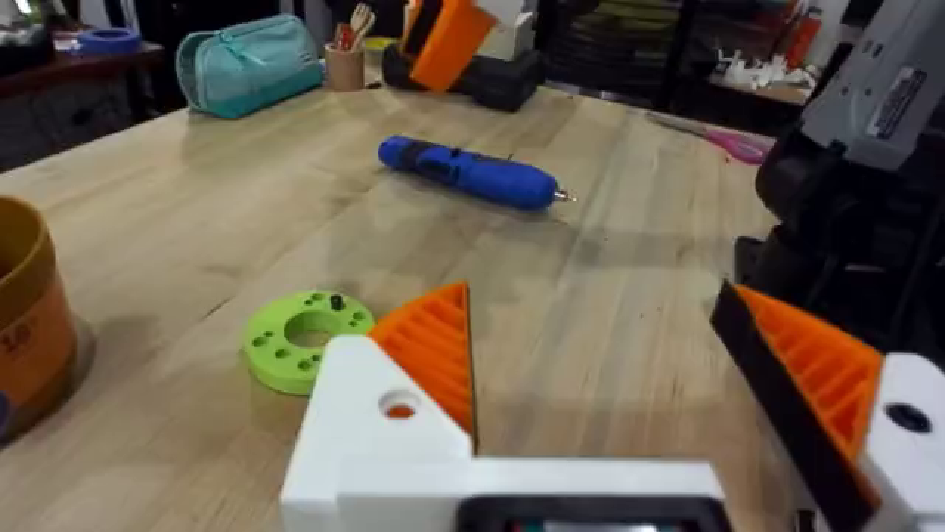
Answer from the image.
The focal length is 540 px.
Prompt: How wide must the gripper open to fit around the blue screwdriver? Report lengths in millimetres. Digits only.
Response: 47

Prompt: The blue screwdriver — how long is it? Report lengths in millimetres. Digits only.
Response: 222

Prompt: Distance of the teal pouch at column 244, row 67 relative to the blue screwdriver at column 465, row 166? Report lengths in millimetres. Digits only.
Response: 342

